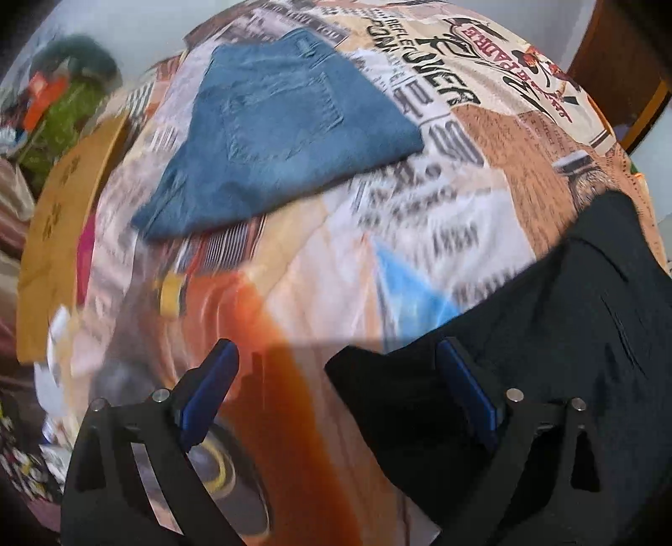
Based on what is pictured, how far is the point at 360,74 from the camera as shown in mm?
217

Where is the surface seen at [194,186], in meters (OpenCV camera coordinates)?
(-0.120, -0.071, 0.184)

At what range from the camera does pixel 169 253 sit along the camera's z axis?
7.45 inches

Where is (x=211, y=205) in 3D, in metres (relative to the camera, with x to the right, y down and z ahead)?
(-0.101, -0.053, 0.185)

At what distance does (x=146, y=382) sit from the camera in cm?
13.5

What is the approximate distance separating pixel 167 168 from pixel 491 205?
0.895 feet

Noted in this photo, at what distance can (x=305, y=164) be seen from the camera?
0.184m

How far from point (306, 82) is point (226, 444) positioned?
1.114 feet

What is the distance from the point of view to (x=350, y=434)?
0.402 feet

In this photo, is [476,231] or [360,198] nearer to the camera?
[476,231]

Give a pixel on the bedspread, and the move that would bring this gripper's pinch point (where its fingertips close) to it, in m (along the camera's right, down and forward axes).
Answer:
[294, 273], offset (-0.027, -0.033, 0.031)

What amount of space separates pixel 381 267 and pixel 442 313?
0.140ft

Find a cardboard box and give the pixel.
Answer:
(55,219)

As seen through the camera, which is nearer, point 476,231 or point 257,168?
point 476,231

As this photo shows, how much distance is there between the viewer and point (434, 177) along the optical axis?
16.3cm

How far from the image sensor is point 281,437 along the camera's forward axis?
130mm

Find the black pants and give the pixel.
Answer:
(567, 336)

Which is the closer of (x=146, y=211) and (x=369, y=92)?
(x=146, y=211)

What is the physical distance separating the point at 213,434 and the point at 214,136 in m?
0.257

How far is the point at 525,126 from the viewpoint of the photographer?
0.179 meters
